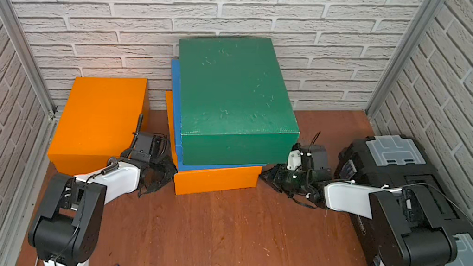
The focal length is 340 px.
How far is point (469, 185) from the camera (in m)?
0.822
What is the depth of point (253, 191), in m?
1.022
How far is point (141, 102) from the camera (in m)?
1.099
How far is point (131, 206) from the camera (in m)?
0.986
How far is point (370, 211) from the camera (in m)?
0.558
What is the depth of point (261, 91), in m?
0.782
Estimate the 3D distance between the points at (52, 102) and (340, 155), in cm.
99.7
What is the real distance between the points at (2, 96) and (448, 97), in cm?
122.9
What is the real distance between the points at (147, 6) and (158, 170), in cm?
48.0
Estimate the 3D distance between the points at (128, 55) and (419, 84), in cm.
90.1
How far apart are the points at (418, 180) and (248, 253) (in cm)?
46.6
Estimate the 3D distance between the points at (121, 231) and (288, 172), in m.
0.485
